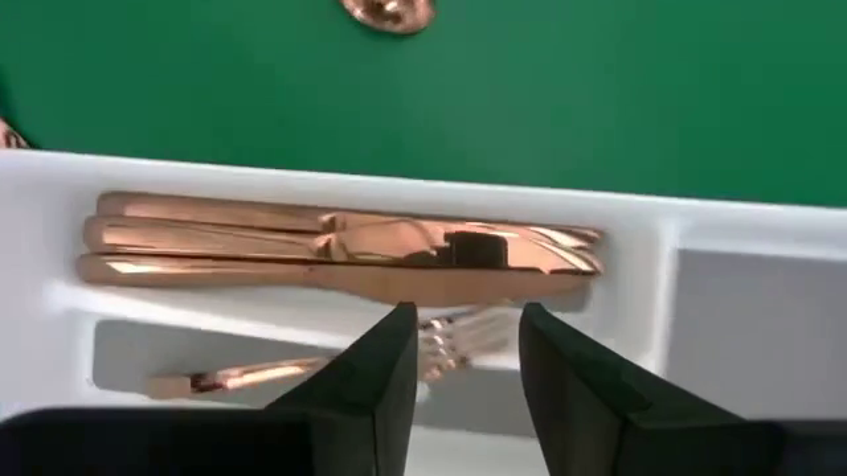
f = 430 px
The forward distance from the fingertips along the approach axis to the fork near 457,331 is 0.060 m.
